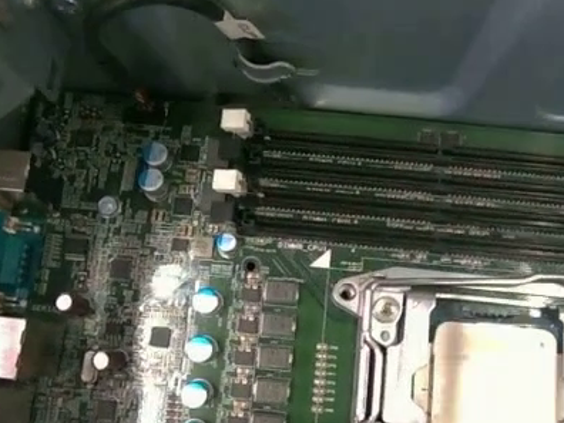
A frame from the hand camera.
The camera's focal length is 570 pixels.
What's the distance from my viewpoint to the green circuit-studded motherboard @ (134,325)? Use metres. Leave out the unit.

0.185

Along the viewing direction, how far away is pixel (107,244)? Use metres. Leave out the unit.

0.192

How far does pixel (126,47) lie from the point of view of this shot? Use metres. Leave out the unit.

0.173

